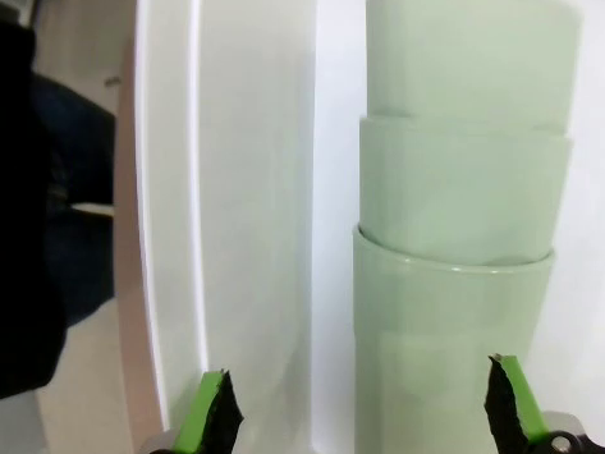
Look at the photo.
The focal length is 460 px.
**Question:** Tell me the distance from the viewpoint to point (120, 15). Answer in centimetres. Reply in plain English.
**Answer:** The camera is separated from point (120, 15) by 137 cm.

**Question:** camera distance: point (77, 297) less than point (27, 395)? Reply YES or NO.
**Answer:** YES

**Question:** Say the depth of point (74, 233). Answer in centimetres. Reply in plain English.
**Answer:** Point (74, 233) sits 47 cm from the camera.

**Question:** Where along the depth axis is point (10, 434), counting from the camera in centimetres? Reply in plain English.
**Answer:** From where the picture was taken, point (10, 434) is about 159 cm away.

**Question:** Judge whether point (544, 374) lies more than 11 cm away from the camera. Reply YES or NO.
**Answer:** YES

